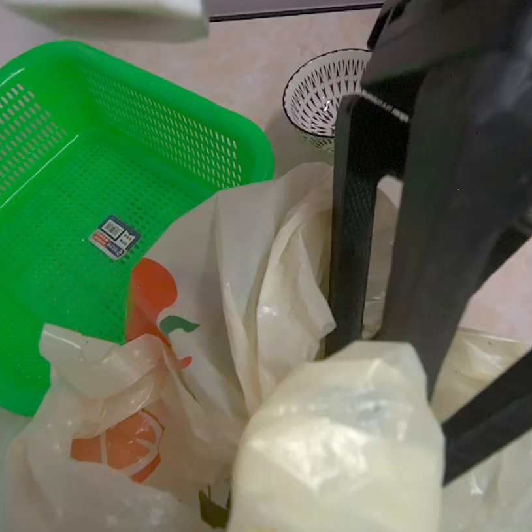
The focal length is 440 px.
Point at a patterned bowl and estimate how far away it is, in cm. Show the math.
Pixel: (325, 79)
Endpoints: (302, 134), (340, 49)
Size in the image = √((340 - 302)² + (134 - 49)²) = 93 px
True size ≈ 9.1 cm
Distance = focal length · true size / size in the image = 440 · 9.1 / 93 = 43.1 cm
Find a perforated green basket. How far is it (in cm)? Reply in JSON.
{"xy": [77, 142], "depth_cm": 54.6}
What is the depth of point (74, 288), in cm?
44.0
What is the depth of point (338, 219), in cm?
12.2
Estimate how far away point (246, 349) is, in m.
0.112
